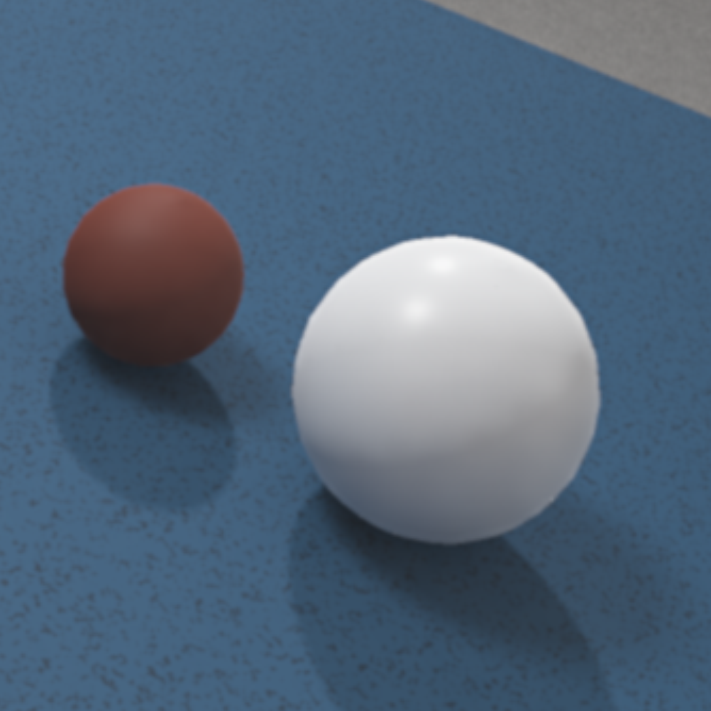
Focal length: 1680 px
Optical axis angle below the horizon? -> 29 deg.
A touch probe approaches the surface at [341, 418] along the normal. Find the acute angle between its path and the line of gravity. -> 90 deg.
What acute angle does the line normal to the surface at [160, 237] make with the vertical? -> 37 deg.
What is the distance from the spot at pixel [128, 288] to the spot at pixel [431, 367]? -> 0.077 m.
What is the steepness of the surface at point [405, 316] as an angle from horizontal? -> 48 deg.
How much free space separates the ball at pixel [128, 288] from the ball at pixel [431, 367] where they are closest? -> 0.021 m.
